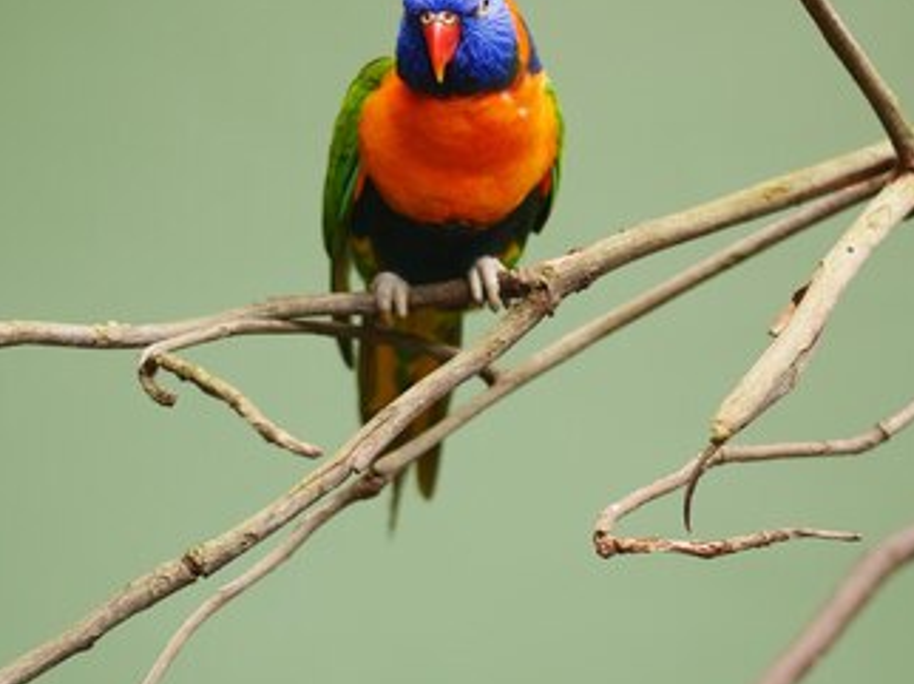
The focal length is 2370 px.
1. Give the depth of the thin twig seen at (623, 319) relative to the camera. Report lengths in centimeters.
roughly 90 centimeters
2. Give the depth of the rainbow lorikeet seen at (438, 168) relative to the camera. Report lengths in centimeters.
roughly 112 centimeters
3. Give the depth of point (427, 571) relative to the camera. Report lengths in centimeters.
roughly 145 centimeters
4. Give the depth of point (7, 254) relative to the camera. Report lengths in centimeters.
roughly 143 centimeters
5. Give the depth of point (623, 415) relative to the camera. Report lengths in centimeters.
roughly 145 centimeters
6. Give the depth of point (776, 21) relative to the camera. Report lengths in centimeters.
roughly 146 centimeters
